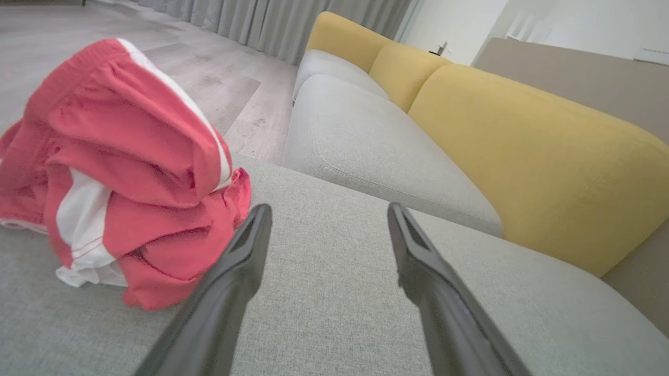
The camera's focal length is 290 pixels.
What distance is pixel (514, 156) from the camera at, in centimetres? 85.4cm
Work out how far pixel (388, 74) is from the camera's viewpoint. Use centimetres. 213.9cm
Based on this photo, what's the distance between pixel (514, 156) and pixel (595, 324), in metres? 0.561m
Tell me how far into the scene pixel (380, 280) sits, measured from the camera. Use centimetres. 29.6cm
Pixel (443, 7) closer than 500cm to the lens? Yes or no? Yes
